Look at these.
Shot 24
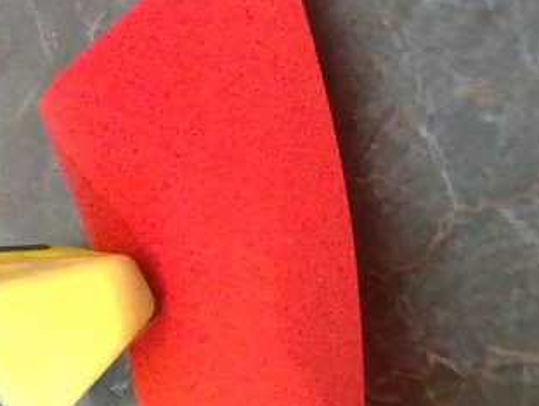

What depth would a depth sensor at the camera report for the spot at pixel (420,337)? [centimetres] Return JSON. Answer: {"value_cm": 9.8}
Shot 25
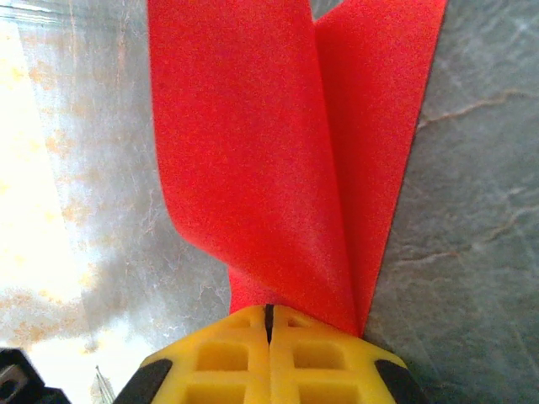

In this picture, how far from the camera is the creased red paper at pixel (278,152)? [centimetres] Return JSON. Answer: {"value_cm": 6.6}
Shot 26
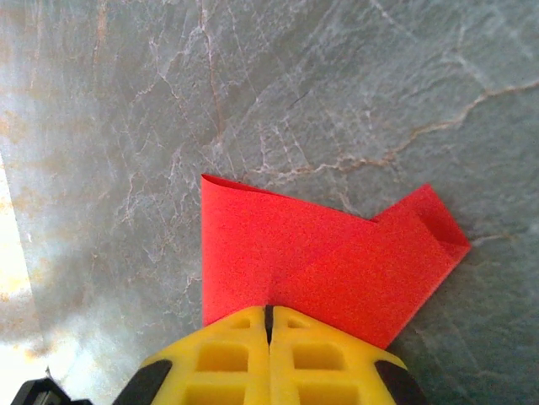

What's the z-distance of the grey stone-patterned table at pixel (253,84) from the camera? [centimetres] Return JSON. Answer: {"value_cm": 8.6}
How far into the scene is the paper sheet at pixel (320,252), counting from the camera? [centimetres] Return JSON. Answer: {"value_cm": 7.6}
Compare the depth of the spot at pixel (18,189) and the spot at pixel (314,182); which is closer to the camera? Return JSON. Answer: {"value": "spot at pixel (314,182)"}
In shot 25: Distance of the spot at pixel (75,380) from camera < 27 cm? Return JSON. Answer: {"value": false}
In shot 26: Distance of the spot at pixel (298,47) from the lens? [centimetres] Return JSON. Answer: {"value_cm": 7.4}
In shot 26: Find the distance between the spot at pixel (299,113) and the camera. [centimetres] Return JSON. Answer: {"value_cm": 7.7}
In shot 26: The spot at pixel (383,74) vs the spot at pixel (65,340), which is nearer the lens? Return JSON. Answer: {"value": "spot at pixel (383,74)"}
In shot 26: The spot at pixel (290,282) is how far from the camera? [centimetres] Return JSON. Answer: {"value_cm": 8.5}
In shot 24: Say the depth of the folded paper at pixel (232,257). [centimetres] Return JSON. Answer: {"value_cm": 12.1}
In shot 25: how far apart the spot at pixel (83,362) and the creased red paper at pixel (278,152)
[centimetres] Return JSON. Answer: {"value_cm": 77.6}
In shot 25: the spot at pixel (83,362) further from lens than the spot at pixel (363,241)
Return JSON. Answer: {"value": true}
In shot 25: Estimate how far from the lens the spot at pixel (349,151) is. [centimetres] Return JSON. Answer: {"value_cm": 6.4}
